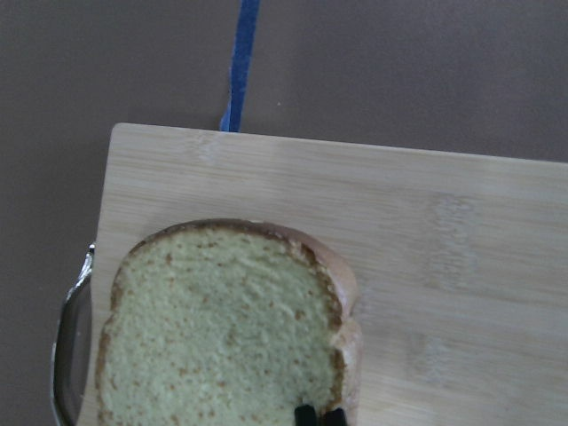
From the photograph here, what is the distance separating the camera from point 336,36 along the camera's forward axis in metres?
0.196

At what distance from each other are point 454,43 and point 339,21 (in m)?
0.054

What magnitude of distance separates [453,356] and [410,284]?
0.108ft

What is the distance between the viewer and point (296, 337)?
143 millimetres

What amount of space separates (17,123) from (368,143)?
0.663 feet

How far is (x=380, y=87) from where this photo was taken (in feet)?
0.625

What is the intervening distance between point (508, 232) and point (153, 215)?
0.514 ft

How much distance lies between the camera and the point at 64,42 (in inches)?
9.19

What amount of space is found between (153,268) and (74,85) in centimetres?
13.6

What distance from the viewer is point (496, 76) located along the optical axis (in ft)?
0.587

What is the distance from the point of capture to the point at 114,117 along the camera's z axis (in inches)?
8.80

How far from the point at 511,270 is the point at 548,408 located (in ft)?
0.181

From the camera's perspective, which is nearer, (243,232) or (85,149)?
(243,232)

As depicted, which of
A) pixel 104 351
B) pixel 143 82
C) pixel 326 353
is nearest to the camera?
pixel 326 353

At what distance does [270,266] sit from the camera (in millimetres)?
145

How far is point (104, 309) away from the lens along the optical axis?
0.677ft

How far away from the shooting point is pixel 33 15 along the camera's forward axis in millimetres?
239

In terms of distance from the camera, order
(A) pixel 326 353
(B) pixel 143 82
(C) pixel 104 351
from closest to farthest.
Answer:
1. (A) pixel 326 353
2. (C) pixel 104 351
3. (B) pixel 143 82

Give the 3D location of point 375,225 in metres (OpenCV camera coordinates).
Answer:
(0.039, 0.006, 0.175)

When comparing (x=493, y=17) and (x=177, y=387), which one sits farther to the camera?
(x=493, y=17)

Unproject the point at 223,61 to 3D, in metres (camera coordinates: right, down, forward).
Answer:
(-0.032, -0.077, 0.210)

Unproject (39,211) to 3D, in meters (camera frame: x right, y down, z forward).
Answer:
(-0.139, 0.000, 0.232)

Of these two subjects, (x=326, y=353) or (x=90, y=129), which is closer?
(x=326, y=353)
